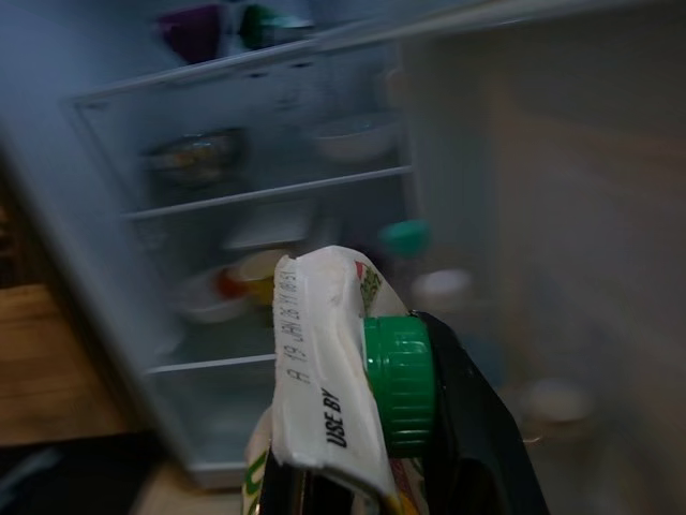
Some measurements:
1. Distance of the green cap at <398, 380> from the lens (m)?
About 0.071 m.
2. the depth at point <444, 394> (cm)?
About 7.1 cm.
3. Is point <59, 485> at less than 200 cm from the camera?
Yes.
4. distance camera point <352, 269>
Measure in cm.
About 8.9 cm.
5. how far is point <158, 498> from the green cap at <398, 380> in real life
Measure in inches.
About 37.5 in.
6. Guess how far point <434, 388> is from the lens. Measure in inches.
About 2.8 in.
